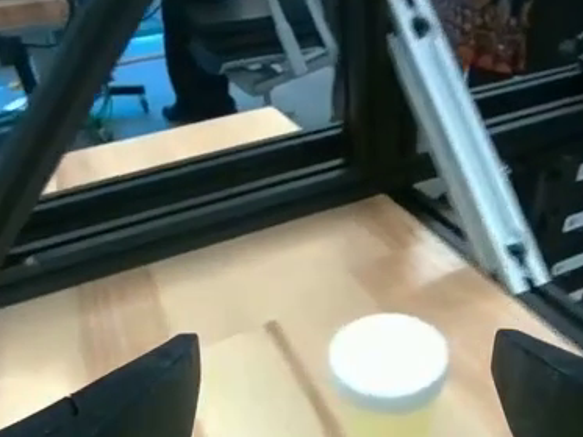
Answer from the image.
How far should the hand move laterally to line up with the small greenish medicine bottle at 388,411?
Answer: Right: 9 mm
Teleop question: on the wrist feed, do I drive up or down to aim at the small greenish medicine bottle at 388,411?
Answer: Down
